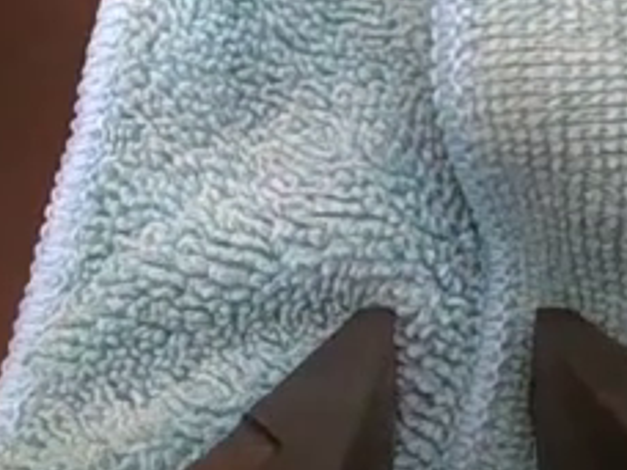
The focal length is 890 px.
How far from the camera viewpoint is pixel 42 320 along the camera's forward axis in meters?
0.12

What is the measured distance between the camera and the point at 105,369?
0.11 metres

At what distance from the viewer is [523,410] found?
0.11 meters

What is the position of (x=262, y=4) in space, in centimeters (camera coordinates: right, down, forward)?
(-0.7, -3.1, 12.0)

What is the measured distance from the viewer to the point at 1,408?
0.12 metres

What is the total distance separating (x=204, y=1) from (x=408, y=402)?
0.192 ft

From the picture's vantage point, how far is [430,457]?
10.8 cm

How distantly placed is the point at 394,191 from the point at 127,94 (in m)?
0.04

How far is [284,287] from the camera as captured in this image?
0.365 feet

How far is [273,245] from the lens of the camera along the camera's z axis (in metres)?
0.11

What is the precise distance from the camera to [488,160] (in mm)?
109

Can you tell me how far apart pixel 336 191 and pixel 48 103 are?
0.05 m

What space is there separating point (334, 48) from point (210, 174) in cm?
2.4

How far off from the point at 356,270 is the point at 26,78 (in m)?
0.06

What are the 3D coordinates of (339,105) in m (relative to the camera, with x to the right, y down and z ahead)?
(0.004, -0.017, 0.117)

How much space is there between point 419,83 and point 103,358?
0.05 m

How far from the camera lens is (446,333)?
109mm

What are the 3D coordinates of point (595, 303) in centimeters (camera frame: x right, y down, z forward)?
(3.5, 0.8, 10.7)
